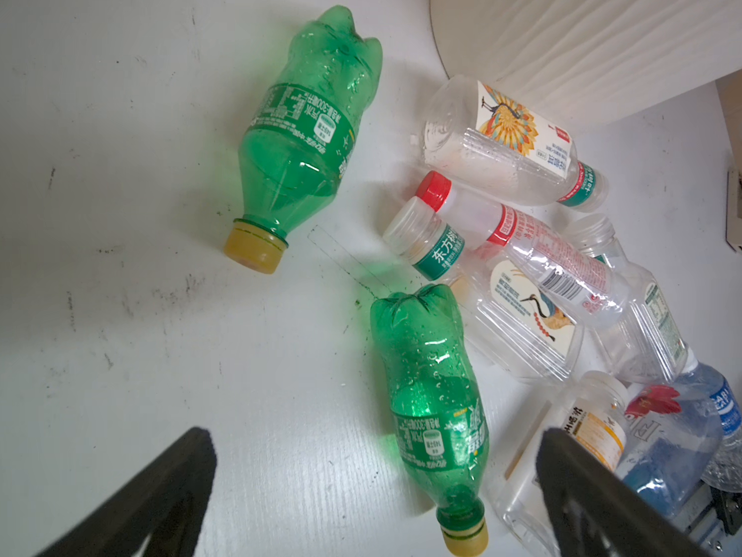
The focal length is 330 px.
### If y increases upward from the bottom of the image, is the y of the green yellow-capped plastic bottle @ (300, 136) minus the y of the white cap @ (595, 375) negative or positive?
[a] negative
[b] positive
[b] positive

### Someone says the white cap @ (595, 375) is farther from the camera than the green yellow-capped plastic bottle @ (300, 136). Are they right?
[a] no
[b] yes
[b] yes

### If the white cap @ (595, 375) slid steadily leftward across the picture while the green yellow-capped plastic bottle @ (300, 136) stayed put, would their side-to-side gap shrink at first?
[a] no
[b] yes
[b] yes

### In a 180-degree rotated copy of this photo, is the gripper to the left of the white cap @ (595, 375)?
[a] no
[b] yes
[a] no

